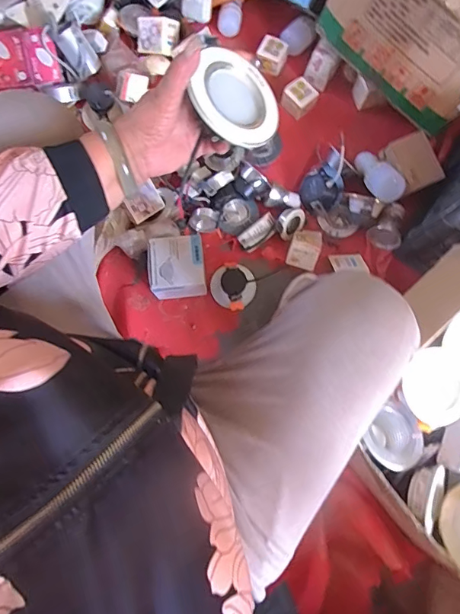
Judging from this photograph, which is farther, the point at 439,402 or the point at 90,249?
the point at 439,402

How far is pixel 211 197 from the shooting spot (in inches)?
35.13

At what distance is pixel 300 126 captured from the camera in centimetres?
100.7

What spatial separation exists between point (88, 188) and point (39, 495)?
275 mm

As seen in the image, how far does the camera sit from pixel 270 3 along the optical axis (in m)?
0.934

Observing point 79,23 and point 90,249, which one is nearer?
point 90,249

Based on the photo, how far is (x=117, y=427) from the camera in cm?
26.8

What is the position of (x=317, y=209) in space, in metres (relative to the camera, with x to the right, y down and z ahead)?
(0.176, -0.196, 0.891)

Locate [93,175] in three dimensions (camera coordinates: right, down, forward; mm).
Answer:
(-127, -122, 411)

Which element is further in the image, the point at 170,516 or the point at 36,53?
the point at 36,53

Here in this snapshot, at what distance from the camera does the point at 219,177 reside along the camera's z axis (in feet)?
2.821

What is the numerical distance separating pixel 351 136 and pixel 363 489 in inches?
28.99

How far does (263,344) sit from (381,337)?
0.363 ft

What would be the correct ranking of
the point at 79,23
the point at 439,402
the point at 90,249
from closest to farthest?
the point at 90,249 < the point at 439,402 < the point at 79,23

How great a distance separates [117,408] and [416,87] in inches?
30.77

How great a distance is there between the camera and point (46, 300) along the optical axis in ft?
1.503

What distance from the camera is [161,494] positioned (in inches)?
10.15

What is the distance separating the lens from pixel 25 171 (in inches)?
14.98

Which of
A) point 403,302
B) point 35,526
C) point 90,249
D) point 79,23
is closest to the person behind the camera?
point 35,526

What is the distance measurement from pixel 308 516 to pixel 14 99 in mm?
496

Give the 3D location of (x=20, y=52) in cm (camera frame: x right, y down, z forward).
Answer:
(-42.4, -51.7, 88.9)

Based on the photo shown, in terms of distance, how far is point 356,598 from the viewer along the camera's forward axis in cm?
78.2

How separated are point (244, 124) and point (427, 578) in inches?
31.82
